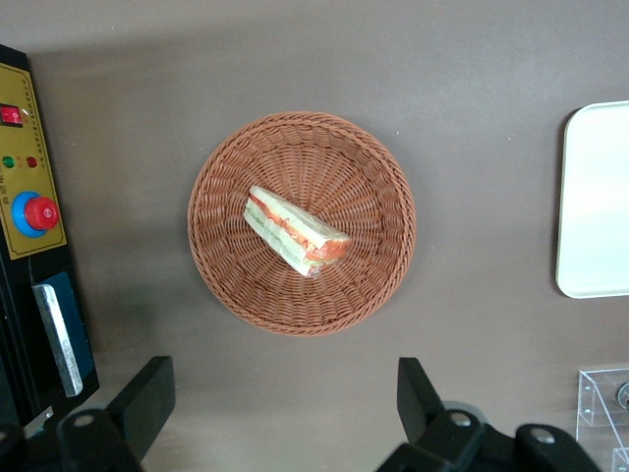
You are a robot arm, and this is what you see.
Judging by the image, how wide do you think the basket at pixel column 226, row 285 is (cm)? 29.3 centimeters.
